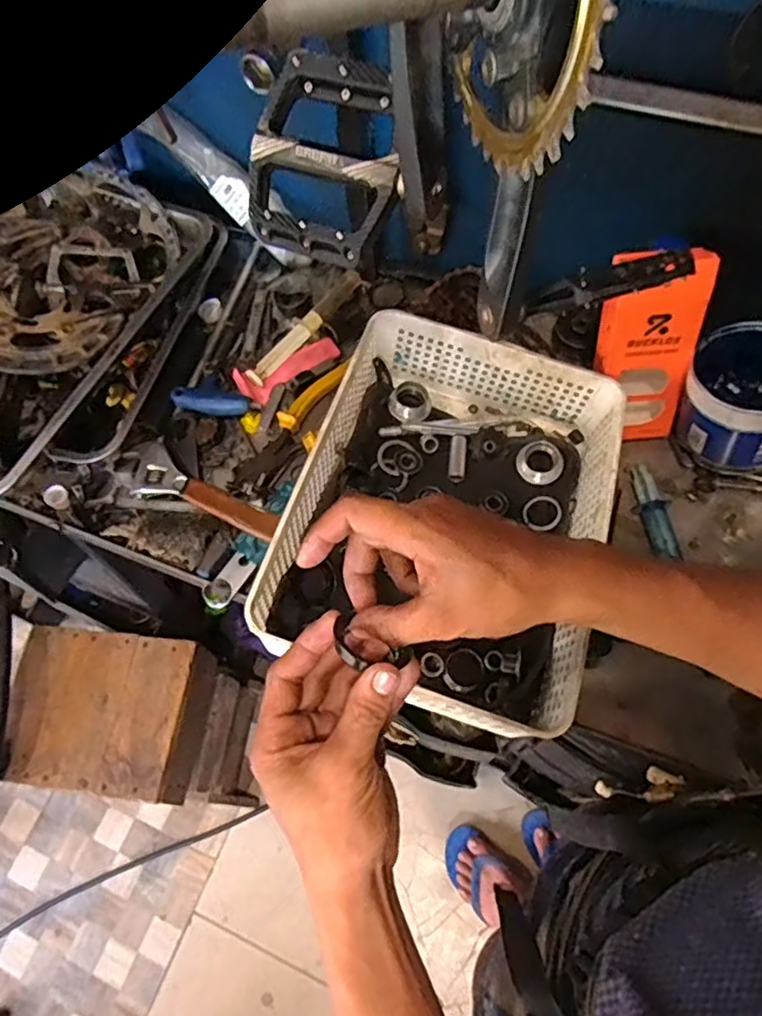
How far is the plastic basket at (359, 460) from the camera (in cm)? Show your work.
Opposite edges: (534, 351), (415, 708)
Real span ≈ 32.8 cm
Span in pixels = √((534 − 415)² + (708 − 351)²) = 376 px
Focal length ≈ 620 px
Distance = focal length × real span ÷ span in pixels = 620 × 32.8 ÷ 376 = 54.1 cm
